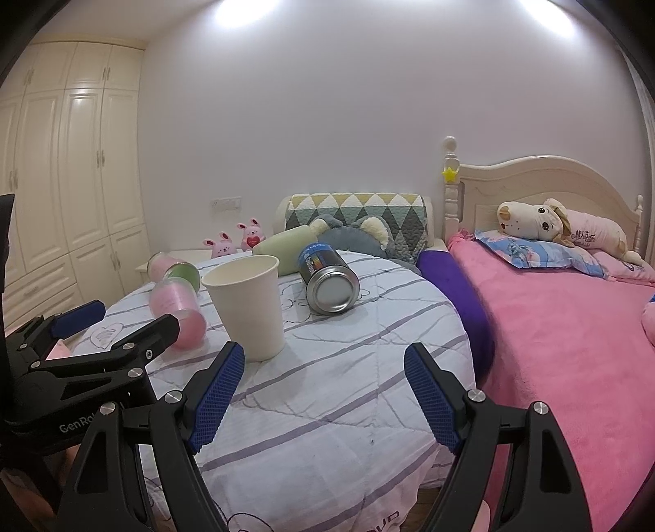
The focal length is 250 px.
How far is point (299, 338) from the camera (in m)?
0.260
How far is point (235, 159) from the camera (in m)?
1.322
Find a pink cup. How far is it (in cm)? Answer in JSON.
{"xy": [174, 296], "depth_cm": 24.4}
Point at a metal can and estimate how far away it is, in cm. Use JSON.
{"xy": [333, 285], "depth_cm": 28.7}
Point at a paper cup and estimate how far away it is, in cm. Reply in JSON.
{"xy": [242, 287], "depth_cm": 19.1}
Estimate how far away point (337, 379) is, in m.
0.198
